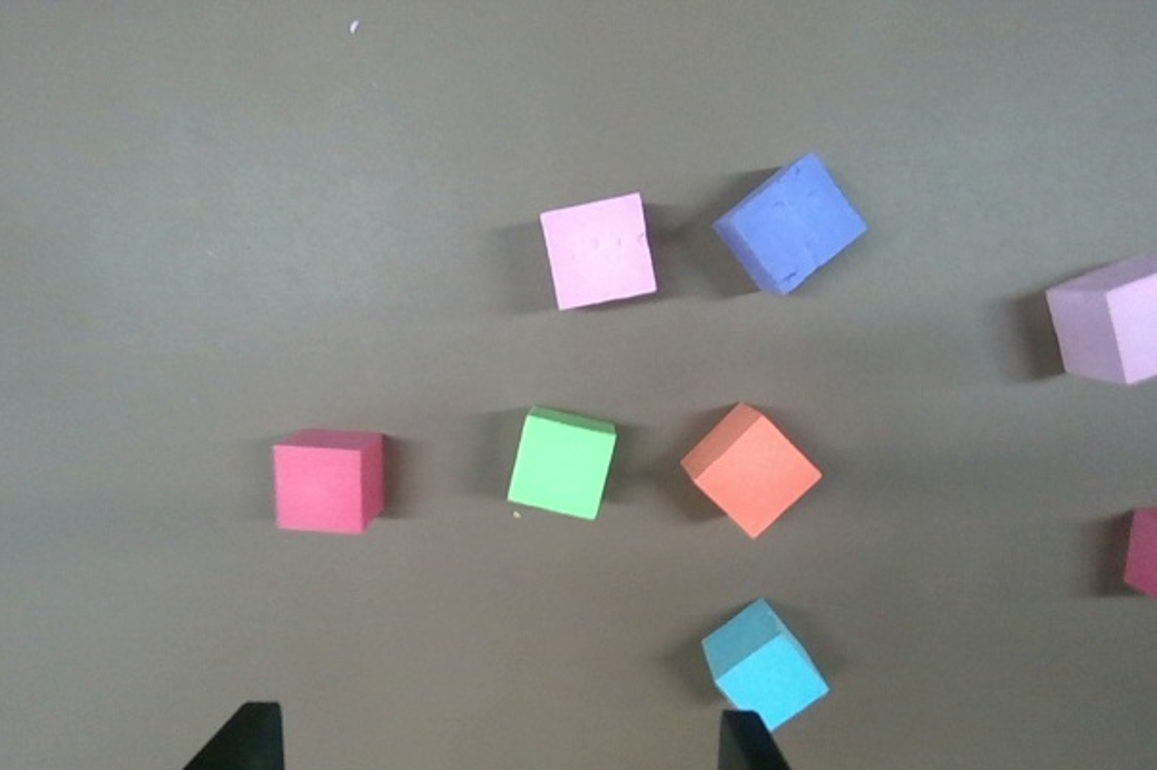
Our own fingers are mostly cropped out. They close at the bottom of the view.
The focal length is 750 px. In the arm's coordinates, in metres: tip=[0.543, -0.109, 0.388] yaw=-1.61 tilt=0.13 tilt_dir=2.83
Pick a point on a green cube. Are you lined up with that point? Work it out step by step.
Green cube: at (564, 460)
Spot straight below the gripper: (551, 457)
Error right in the image ≈ 0.008 m
Error up in the image ≈ -0.003 m
Image right, in the arm's axes = (cos(yaw), sin(yaw)) = (cos(-1.61), sin(-1.61)) = (-0.039, -0.999)
Image up, in the arm's axes = (-sin(yaw), cos(yaw)) = (0.999, -0.039)
Move = error right * image right + error up * image up = 0.008 * (-0.039, -0.999) + (-0.003) * (0.999, -0.039) = (-0.003, -0.008) m
Target = tip + move = (0.543, -0.109) + (-0.003, -0.008) = (0.540, -0.117) m
Distance to move = sqrt((-0.003)^2 + (-0.008)^2) = 0.009 m
Lined up (within 0.02 m)? 0.009 < 0.02, so yes
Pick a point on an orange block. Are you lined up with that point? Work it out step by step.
Orange block: at (755, 474)
Spot straight below the gripper: (551, 457)
Error right in the image ≈ 0.134 m
Error up in the image ≈ -0.013 m
Image right, in the arm's axes = (cos(yaw), sin(yaw)) = (cos(-1.61), sin(-1.61)) = (-0.039, -0.999)
Image up, in the arm's axes = (-sin(yaw), cos(yaw)) = (0.999, -0.039)
Move = error right * image right + error up * image up = 0.134 * (-0.039, -0.999) + (-0.013) * (0.999, -0.039) = (-0.018, -0.133) m
Target = tip + move = (0.543, -0.109) + (-0.018, -0.133) = (0.525, -0.242) m
Distance to move = sqrt((-0.018)^2 + (-0.133)^2) = 0.134 m
Lined up (within 0.02 m)? 0.134 >= 0.02, so no
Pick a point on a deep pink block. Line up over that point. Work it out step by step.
Deep pink block: at (328, 470)
Spot straight below the gripper: (551, 457)
Error right in the image ≈ -0.150 m
Error up in the image ≈ -0.008 m
Image right, in the arm's axes = (cos(yaw), sin(yaw)) = (cos(-1.61), sin(-1.61)) = (-0.039, -0.999)
Image up, in the arm's axes = (-sin(yaw), cos(yaw)) = (0.999, -0.039)
Move = error right * image right + error up * image up = -0.150 * (-0.039, -0.999) + (-0.008) * (0.999, -0.039) = (-0.002, 0.150) m
Target = tip + move = (0.543, -0.109) + (-0.002, 0.150) = (0.541, 0.041) m
Distance to move = sqrt((-0.002)^2 + 0.150^2) = 0.150 m
Lined up before the move (within 0.02 m)? 0.150 >= 0.02, so no
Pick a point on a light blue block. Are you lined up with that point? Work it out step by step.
Light blue block: at (797, 221)
Spot straight below the gripper: (551, 457)
Error right in the image ≈ 0.152 m
Error up in the image ≈ 0.146 m
Image right, in the arm's axes = (cos(yaw), sin(yaw)) = (cos(-1.61), sin(-1.61)) = (-0.039, -0.999)
Image up, in the arm's axes = (-sin(yaw), cos(yaw)) = (0.999, -0.039)
Move = error right * image right + error up * image up = 0.152 * (-0.039, -0.999) + 0.146 * (0.999, -0.039) = (0.140, -0.158) m
Target = tip + move = (0.543, -0.109) + (0.140, -0.158) = (0.683, -0.267) m
Distance to move = sqrt(0.140^2 + (-0.158)^2) = 0.211 m
Lined up (within 0.02 m)? 0.211 >= 0.02, so no
